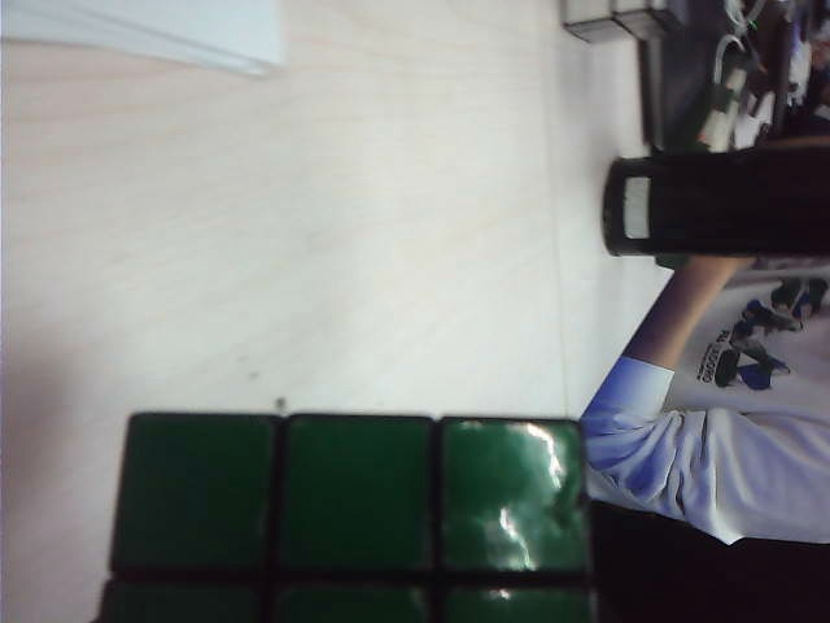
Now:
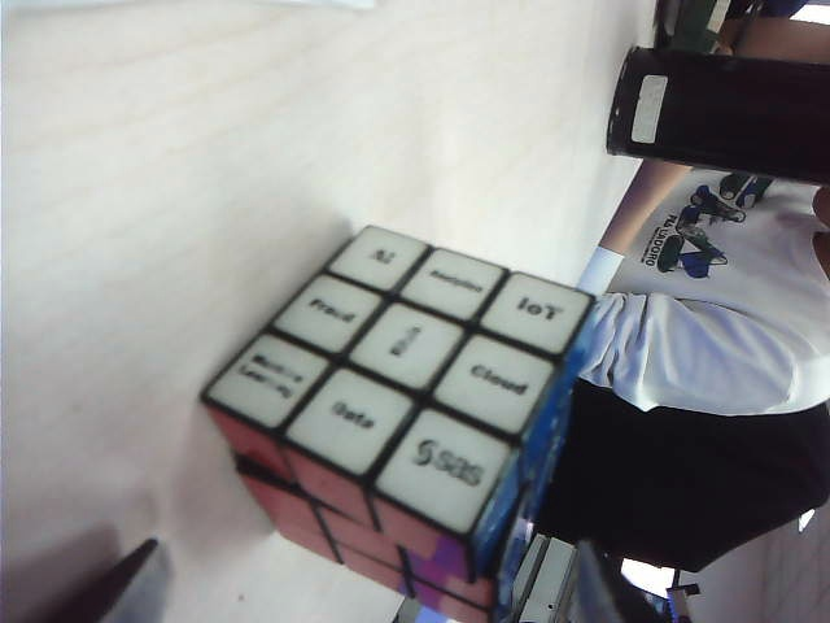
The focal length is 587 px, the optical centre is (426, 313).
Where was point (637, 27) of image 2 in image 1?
[617, 141]
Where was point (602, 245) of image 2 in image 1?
[647, 361]
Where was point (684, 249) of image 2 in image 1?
[740, 362]
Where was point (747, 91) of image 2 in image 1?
[725, 178]
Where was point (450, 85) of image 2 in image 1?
[368, 153]
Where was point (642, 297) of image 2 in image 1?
[701, 413]
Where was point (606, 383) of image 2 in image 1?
[677, 511]
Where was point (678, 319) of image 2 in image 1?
[743, 434]
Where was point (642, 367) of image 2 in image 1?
[712, 490]
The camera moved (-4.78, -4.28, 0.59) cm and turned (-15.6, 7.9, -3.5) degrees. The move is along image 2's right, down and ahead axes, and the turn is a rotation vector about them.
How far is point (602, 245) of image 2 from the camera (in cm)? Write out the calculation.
In image 1: (647, 361)
Lens distortion: small
With the camera's turn undone = (647, 361) rotated by (15.6, -7.9, 3.5) degrees = (562, 212)
Shift in x = 562 - 602 = -40 px
Pixels from centre = 562 - 426 = 136 px
Depth = (focal length * move right - pixels from centre * move ahead) / shift = (587 * (-4.78) - 136 * 0.59) / (-40) = (-2805.86 - 80.24) / (-40) = -2886.1 / (-40) = 72.2 cm
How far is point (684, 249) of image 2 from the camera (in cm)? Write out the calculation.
In image 1: (740, 362)
Lens distortion: small
With the camera's turn undone = (740, 362) rotated by (15.6, -7.9, 3.5) degrees = (646, 218)
Shift in x = 646 - 684 = -38 px
Pixels from centre = 646 - 426 = 220 px
Depth = (focal length * move right - pixels from centre * move ahead) / shift = (587 * (-4.78) - 220 * 0.59) / (-38) = (-2805.86 - 129.8) / (-38) = -2935.66 / (-38) = 77.3 cm
